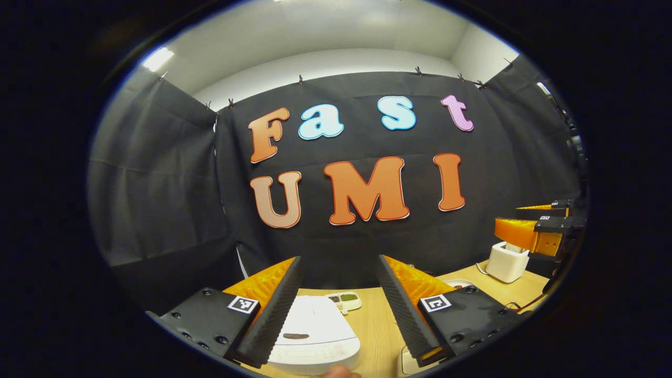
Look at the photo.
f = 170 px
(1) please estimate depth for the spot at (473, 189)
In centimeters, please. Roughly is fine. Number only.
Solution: 57
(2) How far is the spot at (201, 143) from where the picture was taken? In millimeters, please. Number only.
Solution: 787
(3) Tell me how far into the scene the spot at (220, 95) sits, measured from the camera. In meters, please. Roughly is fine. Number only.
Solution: 1.01
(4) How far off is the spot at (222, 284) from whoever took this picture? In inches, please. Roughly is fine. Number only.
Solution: 26
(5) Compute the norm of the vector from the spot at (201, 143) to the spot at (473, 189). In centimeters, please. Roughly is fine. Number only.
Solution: 155
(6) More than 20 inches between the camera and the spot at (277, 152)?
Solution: yes
